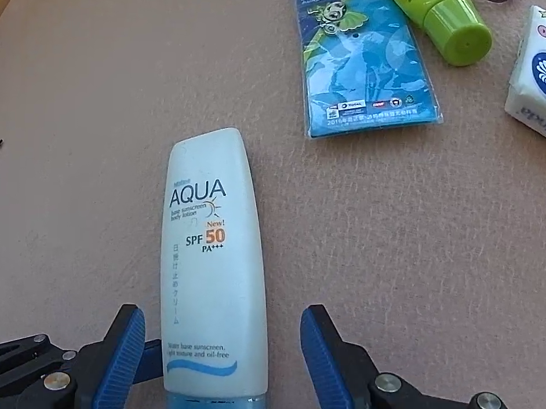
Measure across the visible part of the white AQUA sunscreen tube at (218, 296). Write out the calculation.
True size ~ 4.2 cm
Edge pixels: (161, 299), (264, 294)
Apparent size = sqrt((264 - 161)**2 + (299 - 294)**2) = 103 px
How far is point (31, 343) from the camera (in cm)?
15.6
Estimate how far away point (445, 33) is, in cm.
11.3
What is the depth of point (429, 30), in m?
0.122
